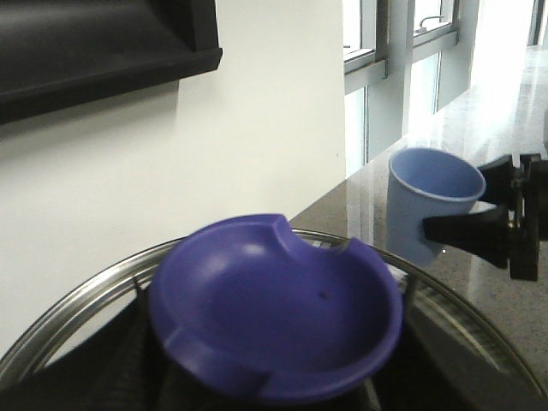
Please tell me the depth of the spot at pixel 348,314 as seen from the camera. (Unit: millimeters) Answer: 90 millimeters
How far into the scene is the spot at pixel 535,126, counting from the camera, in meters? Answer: 1.068 meters
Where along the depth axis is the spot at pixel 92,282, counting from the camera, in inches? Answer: 6.6 inches
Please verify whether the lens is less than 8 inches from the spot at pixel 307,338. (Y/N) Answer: Y
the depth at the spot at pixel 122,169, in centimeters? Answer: 46.6 centimeters
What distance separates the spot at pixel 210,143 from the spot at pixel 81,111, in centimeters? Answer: 17.8 centimeters
